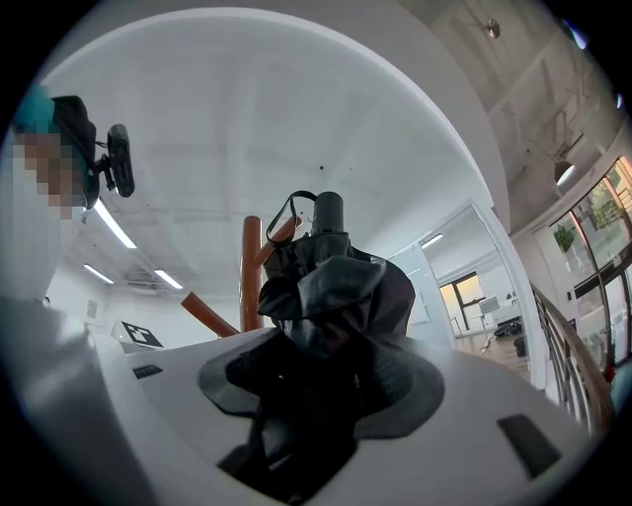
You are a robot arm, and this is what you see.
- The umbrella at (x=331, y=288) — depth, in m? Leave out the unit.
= 0.09
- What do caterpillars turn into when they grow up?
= Caterpillars turn into butterflies or moths.
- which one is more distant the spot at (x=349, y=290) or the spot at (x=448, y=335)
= spot at (x=448, y=335)
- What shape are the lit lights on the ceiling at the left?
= They are long, thin strips.
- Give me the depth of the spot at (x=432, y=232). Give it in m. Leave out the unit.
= 1.97
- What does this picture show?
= A fisheye view of a bright white room shows a folded black umbrella standing in front of reddish-brown wooden pegs, with a doorway and large windows on the right.
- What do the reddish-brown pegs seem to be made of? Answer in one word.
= Wood
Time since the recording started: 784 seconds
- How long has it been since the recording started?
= It has been 784 seconds since the recording started.
